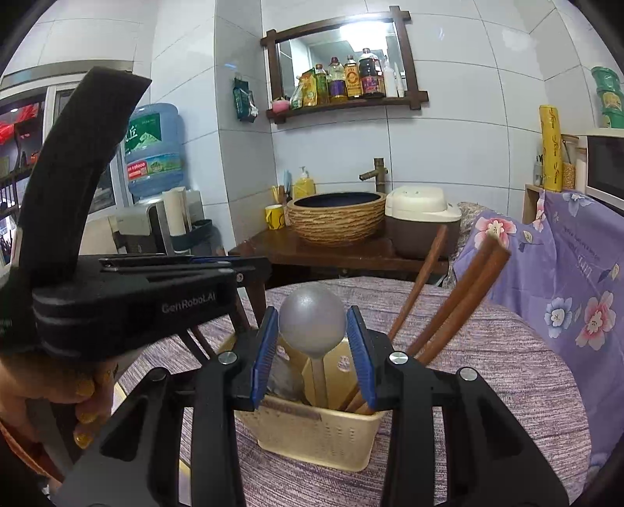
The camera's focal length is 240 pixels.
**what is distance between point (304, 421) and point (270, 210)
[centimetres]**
~103.1 cm

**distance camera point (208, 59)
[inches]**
~27.0 in

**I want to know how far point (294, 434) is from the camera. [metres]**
~0.160 m

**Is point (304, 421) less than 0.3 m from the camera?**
yes

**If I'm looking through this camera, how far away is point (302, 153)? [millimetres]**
~1134 mm

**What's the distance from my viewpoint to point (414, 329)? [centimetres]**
~38.5 cm

